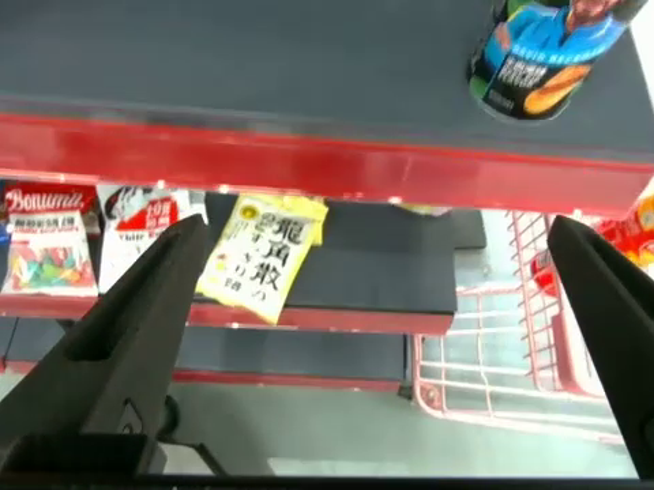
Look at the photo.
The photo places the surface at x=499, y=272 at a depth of 121.3 centimetres.
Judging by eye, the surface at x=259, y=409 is 107.0 centimetres from the camera.
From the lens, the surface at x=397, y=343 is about 102.4 centimetres away.
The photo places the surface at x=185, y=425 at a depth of 105.3 centimetres.
